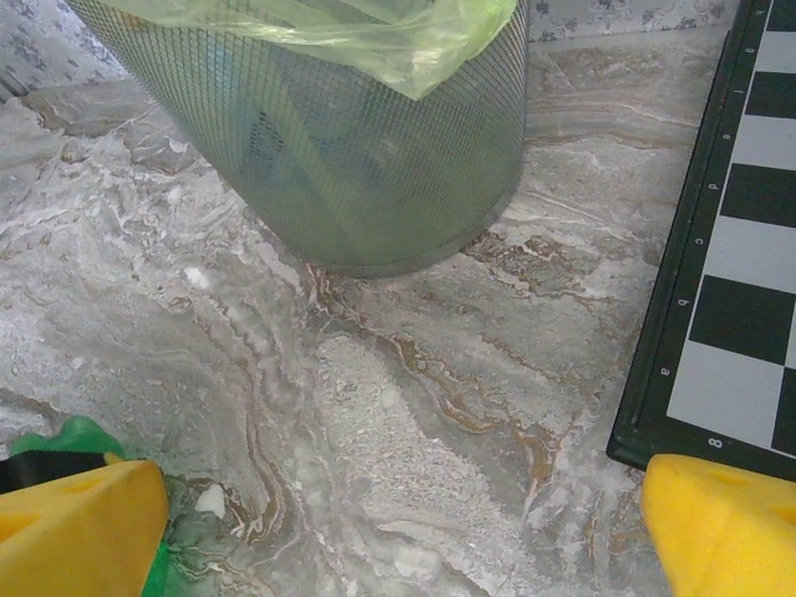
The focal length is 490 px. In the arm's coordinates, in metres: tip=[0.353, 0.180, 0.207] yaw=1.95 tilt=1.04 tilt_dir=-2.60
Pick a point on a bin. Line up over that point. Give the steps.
Bin: at (374, 163)
Going straight down, the gripper lands at: (500, 561)
Gap right in the image: about -0.032 m
Gap up in the image: about 0.176 m
Image right, in the arm's axes = (cos(yaw), sin(yaw)) = (cos(1.95), sin(1.95)) = (-0.370, 0.929)
Image up, in the arm's axes = (-sin(yaw), cos(yaw)) = (-0.929, -0.370)
Move = gap right * image right + gap up * image up = -0.032 * (-0.370, 0.929) + 0.176 * (-0.929, -0.370) = (-0.152, -0.095) m
New position = tip + move = (0.353, 0.180) + (-0.152, -0.095) = (0.201, 0.085) m
Distance to move = sqrt((-0.152)^2 + (-0.095)^2) = 0.179 m
Already lined up (within 0.02 m)? 0.179 >= 0.02, so no
